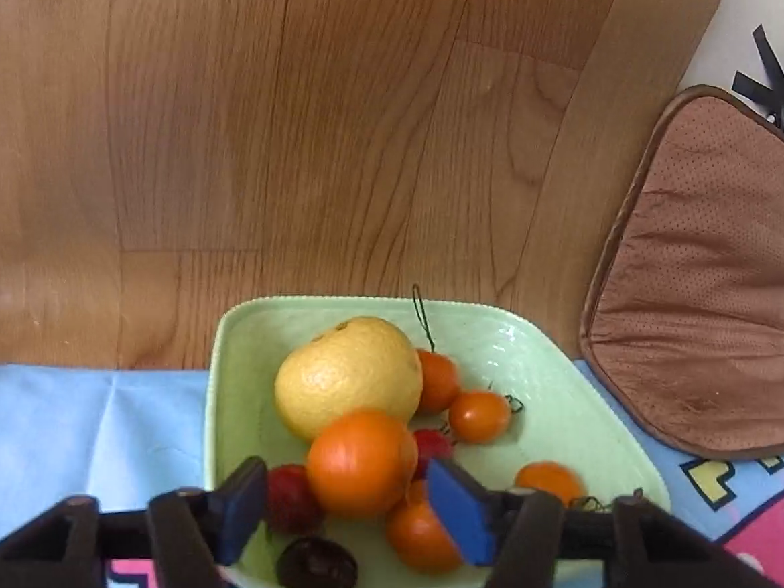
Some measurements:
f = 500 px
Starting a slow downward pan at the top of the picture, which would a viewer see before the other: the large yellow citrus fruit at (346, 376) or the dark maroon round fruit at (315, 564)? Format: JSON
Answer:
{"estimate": "the large yellow citrus fruit"}
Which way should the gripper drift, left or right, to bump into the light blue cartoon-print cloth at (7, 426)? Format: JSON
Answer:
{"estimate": "left"}
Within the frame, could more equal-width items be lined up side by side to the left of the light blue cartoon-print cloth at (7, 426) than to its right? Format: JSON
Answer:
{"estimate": "no"}
